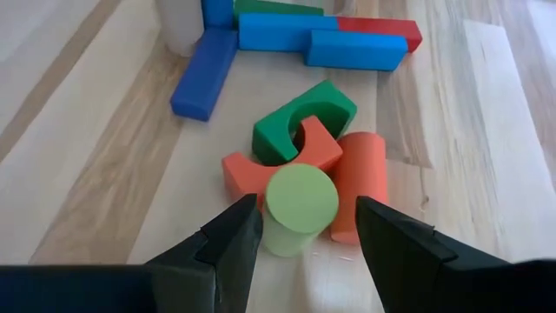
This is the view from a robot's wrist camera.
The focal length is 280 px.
If I'm looking through this camera, how far away is the orange cylinder at (360, 170)?
About 15.5 centimeters
With respect to the gripper, is the red block at (385, 26) located on the left or on the right?
Right
I'm aiming for the orange cylinder at (360, 170): left or right from here?
Right
Which way, up or down in its own camera frame, should the end effector shift to point directly at the red block at (385, 26)?
Up
How much farther forward along the gripper's axis is the red block at (385, 26) than the fingertips?
About 16.3 centimeters
